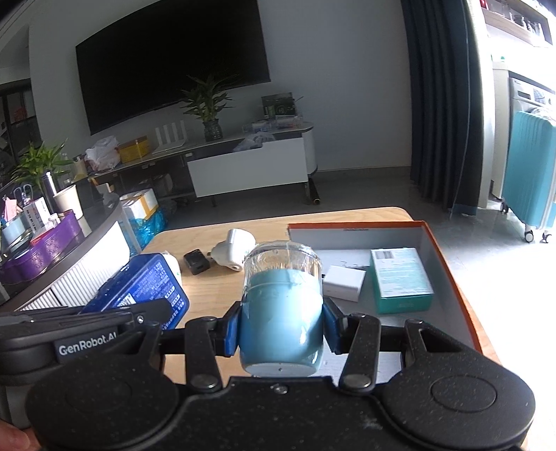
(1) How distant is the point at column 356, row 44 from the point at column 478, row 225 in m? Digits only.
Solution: 1.22
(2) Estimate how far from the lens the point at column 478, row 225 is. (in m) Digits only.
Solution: 1.03
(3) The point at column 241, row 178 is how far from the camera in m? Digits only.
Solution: 1.27
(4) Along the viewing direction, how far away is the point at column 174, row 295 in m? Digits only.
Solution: 0.18
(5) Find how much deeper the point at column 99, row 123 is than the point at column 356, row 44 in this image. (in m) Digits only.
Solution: 0.23
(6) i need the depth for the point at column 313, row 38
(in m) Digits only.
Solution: 1.25
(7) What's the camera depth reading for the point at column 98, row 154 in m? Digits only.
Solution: 1.33
